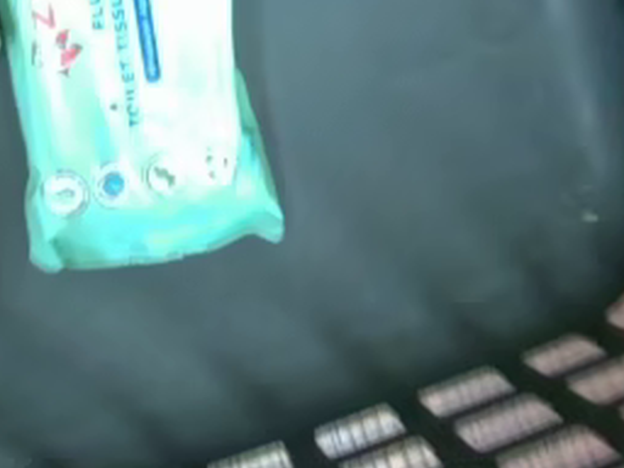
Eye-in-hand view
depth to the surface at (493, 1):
282 mm
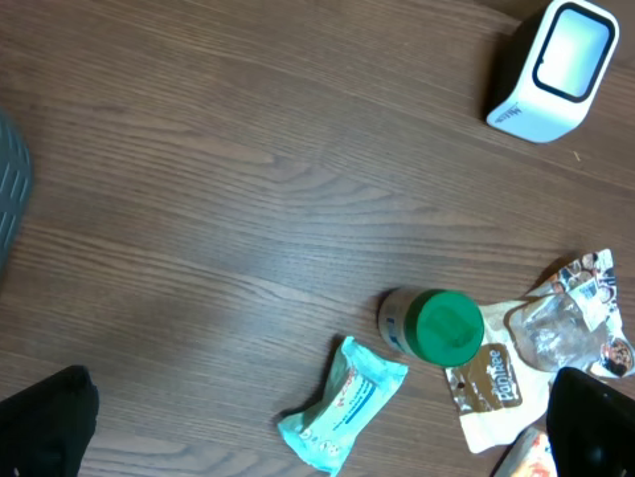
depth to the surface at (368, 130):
459 mm
